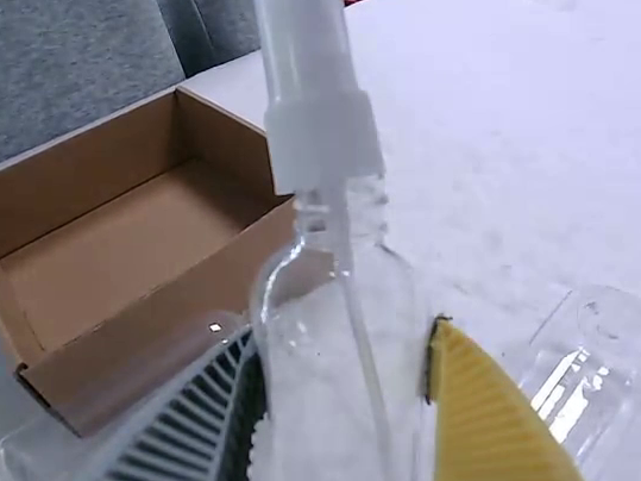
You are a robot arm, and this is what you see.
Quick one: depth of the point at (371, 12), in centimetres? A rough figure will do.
63 cm.
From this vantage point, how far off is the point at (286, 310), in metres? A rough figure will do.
0.12 m.
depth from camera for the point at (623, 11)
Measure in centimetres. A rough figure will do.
53 cm.
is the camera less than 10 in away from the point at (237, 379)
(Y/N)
Y.
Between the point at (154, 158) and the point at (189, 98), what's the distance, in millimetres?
58 mm.
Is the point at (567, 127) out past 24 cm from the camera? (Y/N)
Y.
